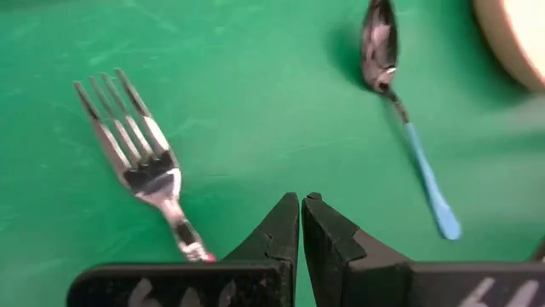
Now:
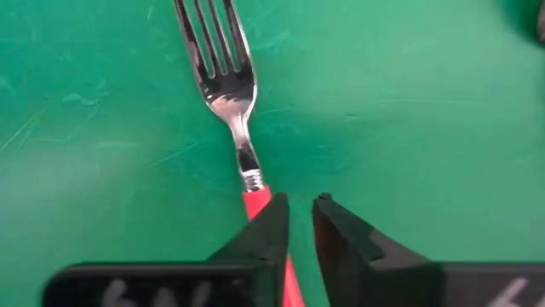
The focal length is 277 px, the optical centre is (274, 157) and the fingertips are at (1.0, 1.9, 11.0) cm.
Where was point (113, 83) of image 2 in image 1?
[25, 203]
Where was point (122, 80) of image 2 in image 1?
[36, 197]
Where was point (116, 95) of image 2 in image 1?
[29, 213]
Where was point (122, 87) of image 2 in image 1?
[36, 204]
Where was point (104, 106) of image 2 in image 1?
[16, 226]
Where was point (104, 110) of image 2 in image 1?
[17, 230]
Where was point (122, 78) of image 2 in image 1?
[35, 194]
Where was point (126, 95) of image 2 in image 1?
[43, 210]
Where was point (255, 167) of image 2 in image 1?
[196, 239]
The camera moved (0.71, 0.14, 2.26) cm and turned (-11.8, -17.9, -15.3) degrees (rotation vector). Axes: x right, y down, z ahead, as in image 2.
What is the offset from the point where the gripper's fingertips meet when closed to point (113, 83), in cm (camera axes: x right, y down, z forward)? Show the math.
In image 1: (25, 203)
Lens distortion: small
Without the rotation = (25, 203) rotated by (11.8, 17.9, 15.3) degrees = (153, 98)
Shift in x = 153 - 113 = 40 px
Pixels from centre = 153 - 274 = -121 px
Depth = (focal length * move right - pixels from centre * move ahead) / shift = (277 * 0.71 - (-121) * 2.26) / 40 = (196.67 - (-273.46)) / 40 = 470.13 / 40 = 11.8 cm
Right of the camera = (x - centre x) * depth / focal length = (113 - 274) * 11.8 / 277 = -6.9 cm
Down from the camera = (y - centre y) * depth / focal length = (83 - 157) * 11.8 / 277 = -3.2 cm
From the fingertips = (right, down, depth) - fingertips = (-6.9, -3.2, 11.8) - (1.0, 1.9, 11.0) = (-7.9, -5.1, 0.8) cm
Would the fingertips close on that exact spot? no
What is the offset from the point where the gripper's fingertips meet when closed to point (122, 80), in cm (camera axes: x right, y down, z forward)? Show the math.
In image 1: (36, 197)
Lens distortion: small
Without the rotation = (36, 197) rotated by (11.8, 17.9, 15.3) degrees = (161, 95)
Shift in x = 161 - 122 = 39 px
Pixels from centre = 161 - 274 = -113 px
Depth = (focal length * move right - pixels from centre * move ahead) / shift = (277 * 0.71 - (-113) * 2.26) / 39 = (196.67 - (-255.38)) / 39 = 452.05 / 39 = 11.6 cm
Right of the camera = (x - centre x) * depth / focal length = (122 - 274) * 11.6 / 277 = -6.4 cm
Down from the camera = (y - centre y) * depth / focal length = (80 - 157) * 11.6 / 277 = -3.2 cm
From the fingertips = (right, down, depth) - fingertips = (-6.4, -3.2, 11.6) - (1.0, 1.9, 11.0) = (-7.4, -5.1, 0.6) cm
Would the fingertips close on that exact spot? no
